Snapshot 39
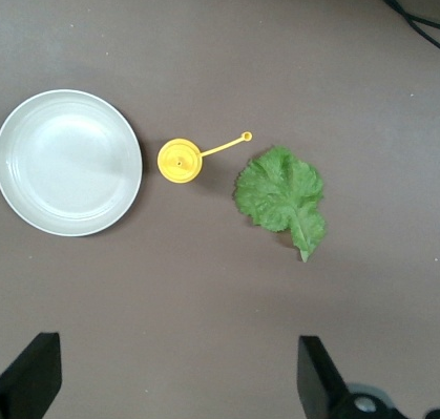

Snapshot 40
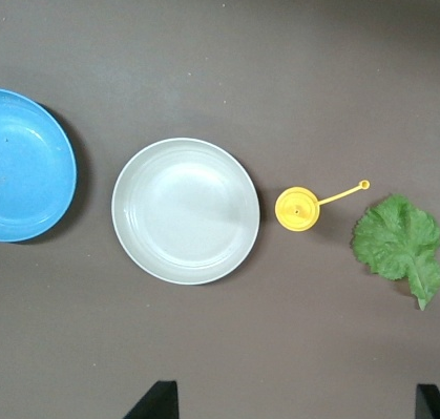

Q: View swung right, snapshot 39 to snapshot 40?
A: No.
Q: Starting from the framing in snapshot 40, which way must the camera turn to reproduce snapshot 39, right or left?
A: Right.
